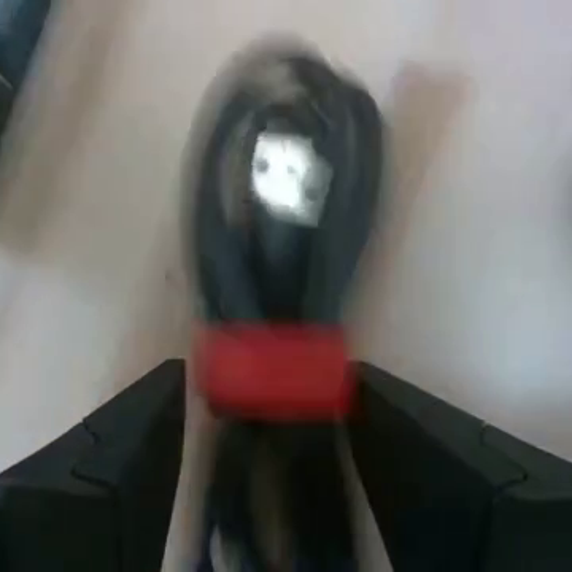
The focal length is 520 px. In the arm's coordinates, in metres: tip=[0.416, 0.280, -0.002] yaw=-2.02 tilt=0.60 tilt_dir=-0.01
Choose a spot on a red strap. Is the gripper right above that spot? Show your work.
Red strap: at (274, 369)
Going straight down, the gripper lands at: (267, 377)
Error right in the picture ≈ 0.005 m
Error up in the picture ≈ 0.001 m
Picture right, in the arm's axes = (cos(yaw), sin(yaw)) = (cos(-2.02), sin(-2.02)) = (-0.434, -0.901)
Picture up, in the arm's axes = (-sin(yaw), cos(yaw)) = (0.901, -0.434)
Move = error right * picture right + error up * picture up = 0.005 * (-0.434, -0.901) + 0.001 * (0.901, -0.434) = (-0.001, -0.005) m
Target = tip + move = (0.416, 0.280) + (-0.001, -0.005) = (0.415, 0.275) m
Distance to move = sqrt((-0.001)^2 + (-0.005)^2) = 0.005 m
Lined up (within 0.02 m)? 0.005 < 0.02, so yes
